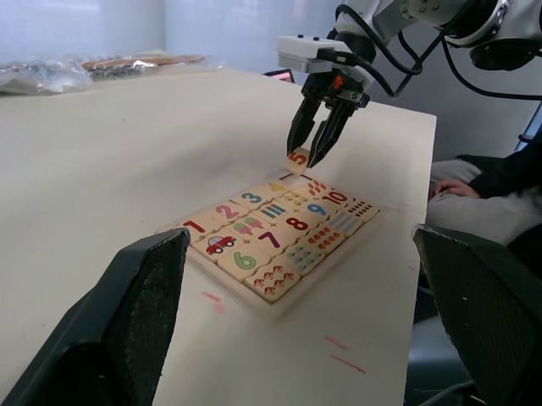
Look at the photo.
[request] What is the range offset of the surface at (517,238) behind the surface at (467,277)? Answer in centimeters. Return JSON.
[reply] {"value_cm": 83.7}
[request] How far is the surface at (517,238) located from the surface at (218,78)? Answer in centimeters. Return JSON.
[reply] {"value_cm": 91.4}
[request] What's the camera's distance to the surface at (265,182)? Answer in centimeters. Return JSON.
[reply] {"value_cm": 37.7}
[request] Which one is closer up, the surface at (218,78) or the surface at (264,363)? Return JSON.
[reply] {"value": "surface at (264,363)"}
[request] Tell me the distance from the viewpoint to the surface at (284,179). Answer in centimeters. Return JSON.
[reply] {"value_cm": 38.8}
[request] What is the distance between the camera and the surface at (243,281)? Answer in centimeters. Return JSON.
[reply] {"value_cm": 24.0}
